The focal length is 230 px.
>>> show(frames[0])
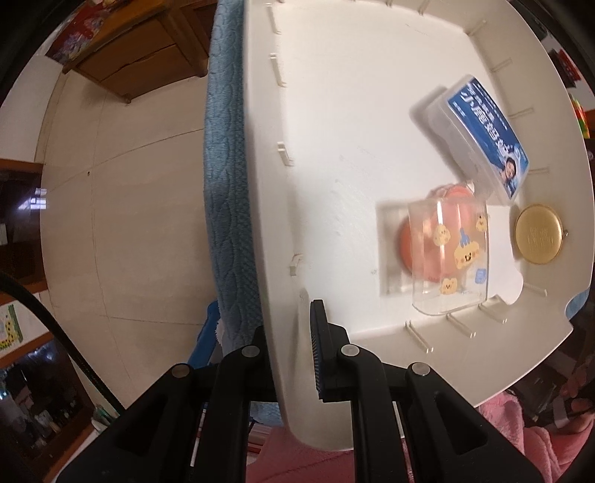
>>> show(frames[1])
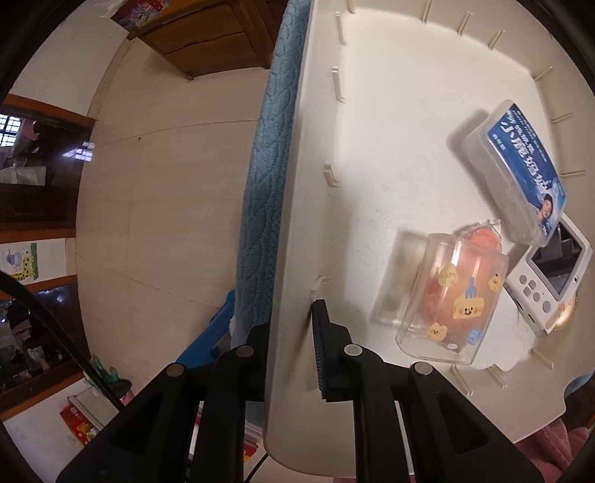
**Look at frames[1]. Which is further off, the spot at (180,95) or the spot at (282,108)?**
spot at (180,95)

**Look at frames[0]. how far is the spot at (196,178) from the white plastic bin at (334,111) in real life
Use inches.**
35

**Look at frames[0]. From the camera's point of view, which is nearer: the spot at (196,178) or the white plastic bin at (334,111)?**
white plastic bin at (334,111)

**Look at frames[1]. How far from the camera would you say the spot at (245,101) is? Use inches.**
34

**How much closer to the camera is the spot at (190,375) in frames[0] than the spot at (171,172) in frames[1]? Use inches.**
35

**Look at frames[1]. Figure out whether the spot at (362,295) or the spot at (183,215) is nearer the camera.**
spot at (362,295)

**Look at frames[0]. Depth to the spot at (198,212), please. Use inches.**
34

